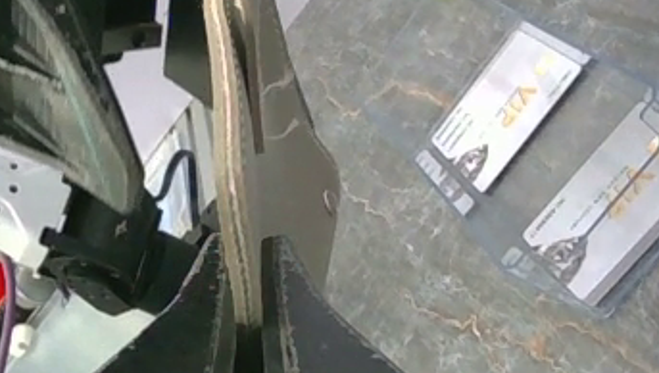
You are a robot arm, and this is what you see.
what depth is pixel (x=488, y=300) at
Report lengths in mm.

Approx. 436 mm

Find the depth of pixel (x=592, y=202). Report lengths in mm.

Approx. 398 mm

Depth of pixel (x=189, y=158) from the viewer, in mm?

Approx. 828 mm

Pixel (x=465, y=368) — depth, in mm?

Approx. 428 mm

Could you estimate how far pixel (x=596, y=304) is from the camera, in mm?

Approx. 384 mm

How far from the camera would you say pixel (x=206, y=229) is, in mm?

Approx. 709 mm

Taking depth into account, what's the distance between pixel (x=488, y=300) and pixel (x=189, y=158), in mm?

Approx. 459 mm

